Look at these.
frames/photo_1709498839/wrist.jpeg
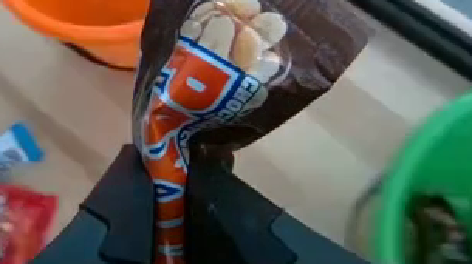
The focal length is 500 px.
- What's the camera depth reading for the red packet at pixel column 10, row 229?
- roughly 34.6 centimetres
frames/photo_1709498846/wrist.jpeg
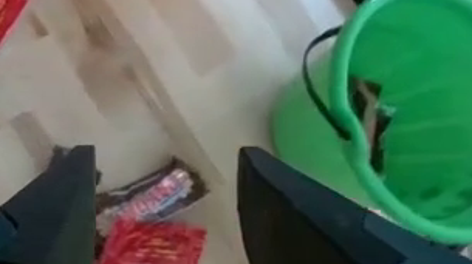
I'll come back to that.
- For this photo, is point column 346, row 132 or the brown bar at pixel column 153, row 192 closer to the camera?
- point column 346, row 132
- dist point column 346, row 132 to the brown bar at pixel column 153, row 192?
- roughly 14.1 centimetres
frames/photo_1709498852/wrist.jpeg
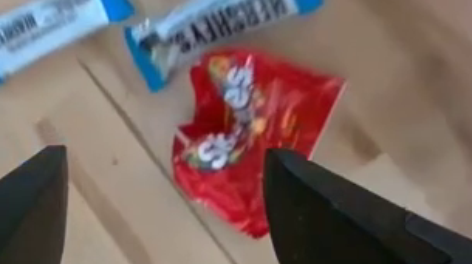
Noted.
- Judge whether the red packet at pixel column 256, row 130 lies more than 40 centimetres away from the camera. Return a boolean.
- false
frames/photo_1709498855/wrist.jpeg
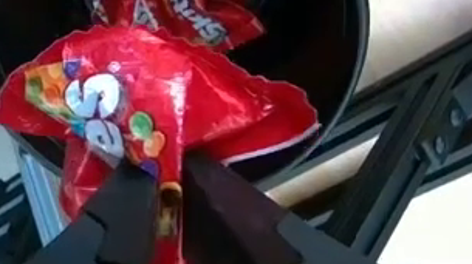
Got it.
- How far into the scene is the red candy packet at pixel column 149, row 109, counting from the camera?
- roughly 9.5 centimetres
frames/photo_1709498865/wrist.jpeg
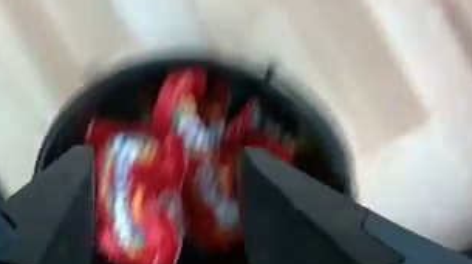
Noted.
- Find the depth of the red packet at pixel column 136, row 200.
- roughly 25.8 centimetres
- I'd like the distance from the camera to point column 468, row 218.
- roughly 35.1 centimetres
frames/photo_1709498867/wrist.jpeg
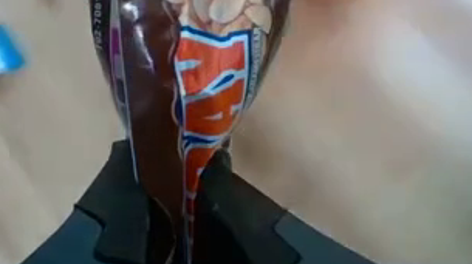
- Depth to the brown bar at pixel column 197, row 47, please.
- roughly 8.4 centimetres
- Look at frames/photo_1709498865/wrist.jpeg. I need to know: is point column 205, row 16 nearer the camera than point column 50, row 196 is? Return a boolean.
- false
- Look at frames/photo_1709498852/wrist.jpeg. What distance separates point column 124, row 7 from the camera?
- roughly 23.0 centimetres
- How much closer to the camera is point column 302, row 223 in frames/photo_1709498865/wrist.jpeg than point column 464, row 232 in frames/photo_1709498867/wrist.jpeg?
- 26.2 centimetres
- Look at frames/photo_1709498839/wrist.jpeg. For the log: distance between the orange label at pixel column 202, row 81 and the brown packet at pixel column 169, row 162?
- roughly 1.6 centimetres
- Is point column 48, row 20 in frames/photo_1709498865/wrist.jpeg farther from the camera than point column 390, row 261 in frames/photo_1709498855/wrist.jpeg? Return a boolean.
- false
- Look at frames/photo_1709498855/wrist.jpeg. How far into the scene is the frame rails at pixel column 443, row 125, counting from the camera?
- roughly 27.7 centimetres
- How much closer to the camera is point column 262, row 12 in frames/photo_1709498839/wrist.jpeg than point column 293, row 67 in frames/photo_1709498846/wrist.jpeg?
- 37.2 centimetres
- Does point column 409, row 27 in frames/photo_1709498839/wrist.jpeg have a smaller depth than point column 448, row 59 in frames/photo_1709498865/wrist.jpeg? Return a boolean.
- false
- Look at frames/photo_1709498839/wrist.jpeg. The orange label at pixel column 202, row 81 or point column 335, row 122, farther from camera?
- point column 335, row 122
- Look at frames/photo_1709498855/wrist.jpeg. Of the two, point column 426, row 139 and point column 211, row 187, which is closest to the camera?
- point column 211, row 187
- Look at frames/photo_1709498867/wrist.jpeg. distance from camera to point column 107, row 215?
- roughly 7.2 centimetres
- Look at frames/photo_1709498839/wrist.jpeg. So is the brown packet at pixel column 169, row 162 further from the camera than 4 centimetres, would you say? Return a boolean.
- true
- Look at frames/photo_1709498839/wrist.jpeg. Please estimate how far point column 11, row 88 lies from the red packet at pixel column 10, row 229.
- roughly 11.7 centimetres
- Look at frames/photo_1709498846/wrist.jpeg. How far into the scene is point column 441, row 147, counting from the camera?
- roughly 43.6 centimetres
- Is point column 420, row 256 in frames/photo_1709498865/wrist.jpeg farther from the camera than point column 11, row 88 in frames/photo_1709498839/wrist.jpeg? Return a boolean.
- false
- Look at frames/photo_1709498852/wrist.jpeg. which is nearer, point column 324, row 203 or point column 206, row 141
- point column 324, row 203
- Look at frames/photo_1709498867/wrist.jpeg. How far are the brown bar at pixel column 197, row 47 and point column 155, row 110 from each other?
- roughly 1.3 centimetres
